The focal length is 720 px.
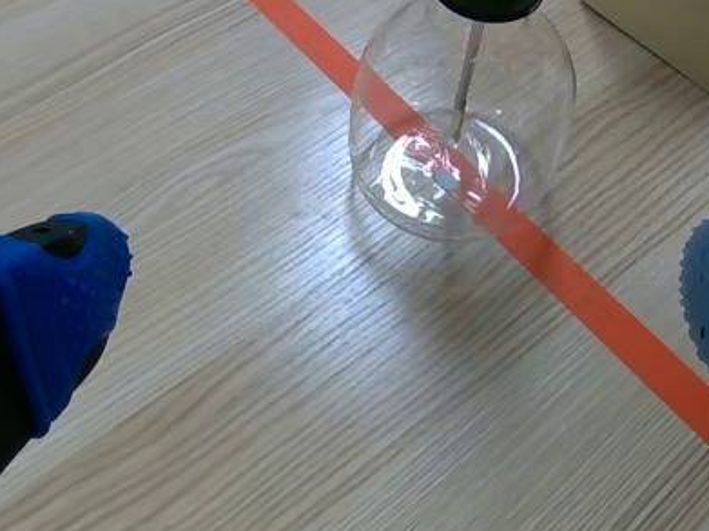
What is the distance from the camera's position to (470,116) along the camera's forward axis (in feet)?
0.874

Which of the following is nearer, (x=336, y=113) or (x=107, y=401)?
(x=107, y=401)

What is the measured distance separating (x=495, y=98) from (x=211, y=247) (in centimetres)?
14.5

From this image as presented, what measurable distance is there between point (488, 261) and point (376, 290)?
0.174 ft

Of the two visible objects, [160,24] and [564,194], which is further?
[160,24]

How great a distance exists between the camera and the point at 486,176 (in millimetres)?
286

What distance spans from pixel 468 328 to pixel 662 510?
0.327 feet

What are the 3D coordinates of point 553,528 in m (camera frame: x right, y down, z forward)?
(0.074, 0.098, 0.272)

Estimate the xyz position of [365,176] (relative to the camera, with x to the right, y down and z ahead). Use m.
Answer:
(0.005, -0.041, 0.328)

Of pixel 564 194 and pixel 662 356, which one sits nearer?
pixel 662 356

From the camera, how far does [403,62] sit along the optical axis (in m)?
0.268

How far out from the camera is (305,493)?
27.7cm

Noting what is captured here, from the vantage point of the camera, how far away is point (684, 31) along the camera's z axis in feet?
1.183

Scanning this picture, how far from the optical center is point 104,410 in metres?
0.292

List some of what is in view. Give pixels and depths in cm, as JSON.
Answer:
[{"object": "flask", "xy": [463, 111], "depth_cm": 26.5}]

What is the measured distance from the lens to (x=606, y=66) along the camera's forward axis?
380 millimetres

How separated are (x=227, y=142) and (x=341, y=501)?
0.180 m

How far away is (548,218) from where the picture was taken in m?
0.336
